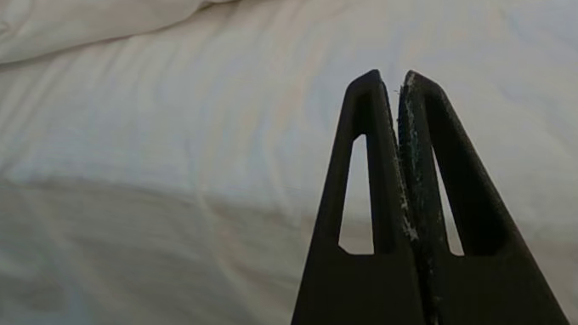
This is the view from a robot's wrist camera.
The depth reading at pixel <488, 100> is 389 mm.
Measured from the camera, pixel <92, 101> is 428 mm away.
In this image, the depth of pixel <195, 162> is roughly 396 mm.
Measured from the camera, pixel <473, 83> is 403 mm away.
